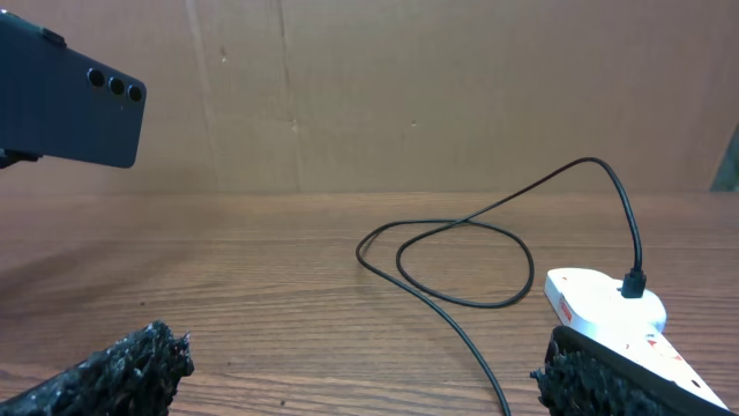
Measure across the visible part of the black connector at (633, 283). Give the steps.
Actual size: about 2.3 cm
Opposite edges: (633, 268), (633, 297)
Apparent size = 297 - 268 = 29 px
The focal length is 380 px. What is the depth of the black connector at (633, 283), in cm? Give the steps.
Depth = focal length * actual size / apparent size = 380 * 2.3 / 29 = 30.1 cm
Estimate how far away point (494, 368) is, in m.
0.304
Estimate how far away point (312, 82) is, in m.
0.573
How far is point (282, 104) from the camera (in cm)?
59.1
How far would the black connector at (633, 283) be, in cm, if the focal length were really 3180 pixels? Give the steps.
Depth = focal length * actual size / apparent size = 3180 * 2.3 / 29 = 252.2 cm
